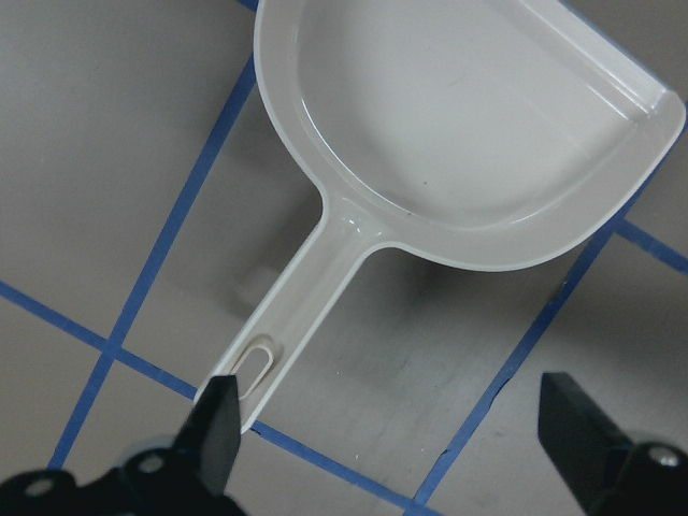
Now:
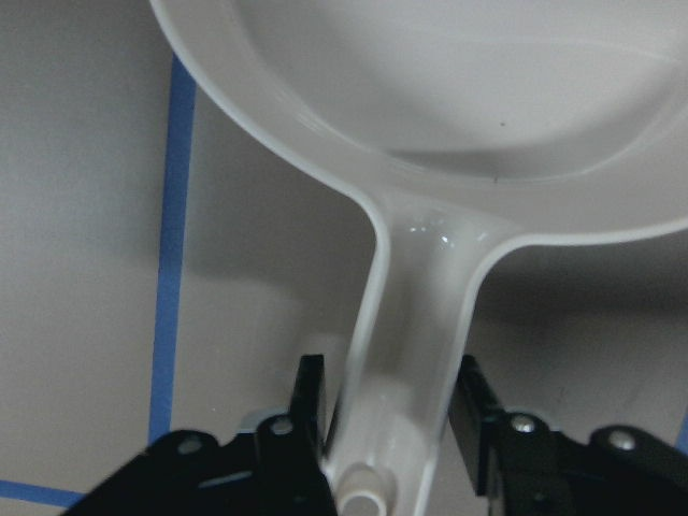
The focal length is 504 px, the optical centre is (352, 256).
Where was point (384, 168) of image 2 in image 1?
[346, 180]
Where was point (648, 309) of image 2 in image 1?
[472, 328]
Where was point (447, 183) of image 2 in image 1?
[379, 203]
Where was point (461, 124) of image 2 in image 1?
[401, 173]
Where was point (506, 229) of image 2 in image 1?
[396, 239]
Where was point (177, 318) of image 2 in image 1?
[182, 221]
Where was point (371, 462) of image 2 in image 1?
[272, 336]
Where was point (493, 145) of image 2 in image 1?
[415, 193]
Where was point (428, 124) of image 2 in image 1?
[382, 165]
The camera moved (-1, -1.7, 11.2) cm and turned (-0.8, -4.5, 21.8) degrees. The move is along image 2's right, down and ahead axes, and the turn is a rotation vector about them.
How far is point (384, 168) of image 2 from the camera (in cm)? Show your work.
Match in image 1: (346, 180)
Lens distortion: small
Without the rotation = (346, 180) rotated by (0.8, 4.5, -21.8) degrees = (355, 173)
Disparity in x = 355 - 384 = -29 px
Pixels from centre = 355 - 352 = 3 px
Depth = (focal length * move right - pixels from centre * move ahead) / disparity = (504 * (-1) - 3 * 11.2) / (-29) = (-504 - 33.6) / (-29) = -537.6 / (-29) = 18.5 cm
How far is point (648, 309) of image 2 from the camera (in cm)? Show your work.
Match in image 1: (472, 328)
Lens distortion: small
Without the rotation = (472, 328) rotated by (0.8, 4.5, -21.8) degrees = (531, 264)
Disparity in x = 531 - 648 = -117 px
Pixels from centre = 531 - 352 = 179 px
Depth = (focal length * move right - pixels from centre * move ahead) / disparity = (504 * (-1) - 179 * 11.2) / (-117) = (-504 - 2004.8) / (-117) = -2508.8 / (-117) = 21.4 cm
